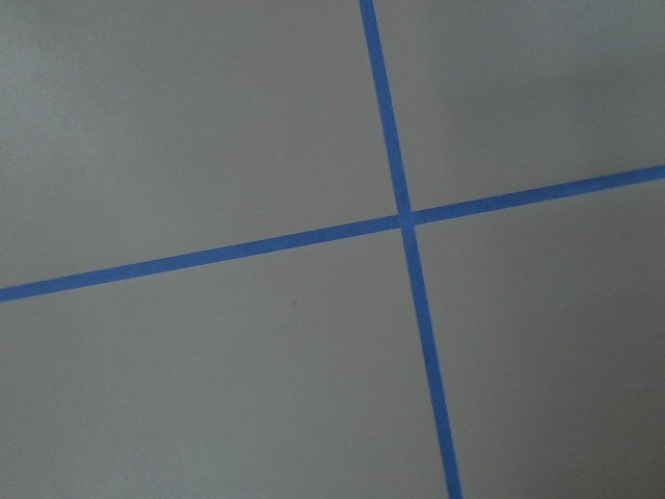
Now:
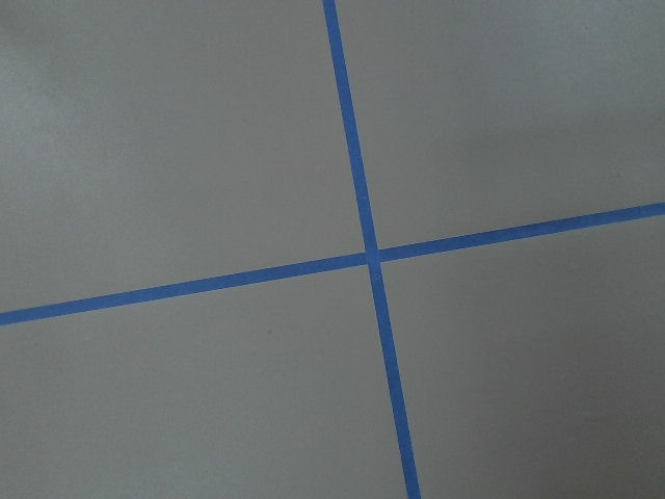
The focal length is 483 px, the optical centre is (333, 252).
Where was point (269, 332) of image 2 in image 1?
[295, 303]
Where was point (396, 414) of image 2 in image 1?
[433, 388]
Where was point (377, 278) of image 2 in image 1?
[411, 242]
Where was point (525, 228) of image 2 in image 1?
[572, 185]
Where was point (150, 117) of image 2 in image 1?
[155, 69]
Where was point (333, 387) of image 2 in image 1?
[365, 360]
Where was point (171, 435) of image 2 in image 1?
[193, 414]
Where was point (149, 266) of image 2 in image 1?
[161, 234]
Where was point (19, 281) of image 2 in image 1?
[19, 253]
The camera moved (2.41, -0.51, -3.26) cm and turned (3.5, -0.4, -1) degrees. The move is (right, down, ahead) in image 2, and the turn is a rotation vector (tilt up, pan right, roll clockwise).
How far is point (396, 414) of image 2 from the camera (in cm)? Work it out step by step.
Match in image 1: (433, 388)
Lens distortion: small
Corrected for the turn = (433, 388) rotated by (-3.5, 0.4, 1) degrees = (436, 422)
Shift in x = 436 - 396 = 40 px
Pixels from centre = 436 - 333 = 103 px
Depth = (focal length · move right - pixels from centre · move ahead) / shift = (483 · 2.41 - 103 · (-3.26)) / 40 = (1164.03 - (-335.78)) / 40 = 1499.81 / 40 = 37.5 cm
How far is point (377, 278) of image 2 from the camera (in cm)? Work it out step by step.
Match in image 1: (411, 242)
Lens distortion: small
Corrected for the turn = (411, 242) rotated by (-3.5, 0.4, 1) degrees = (414, 273)
Shift in x = 414 - 377 = 37 px
Pixels from centre = 414 - 333 = 81 px
Depth = (focal length · move right - pixels from centre · move ahead) / shift = (483 · 2.41 - 81 · (-3.26)) / 37 = (1164.03 - (-264.06)) / 37 = 1428.09 / 37 = 38.6 cm
